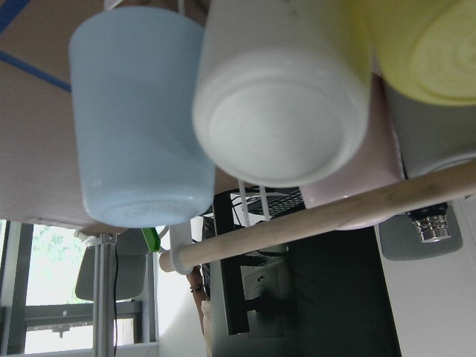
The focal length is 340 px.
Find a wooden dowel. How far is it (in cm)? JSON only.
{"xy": [454, 182], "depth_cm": 13.6}
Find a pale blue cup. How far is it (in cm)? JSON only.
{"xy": [147, 174], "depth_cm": 13.1}
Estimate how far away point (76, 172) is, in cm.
46.5
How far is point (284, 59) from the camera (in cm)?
9.2
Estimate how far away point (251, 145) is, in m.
0.113
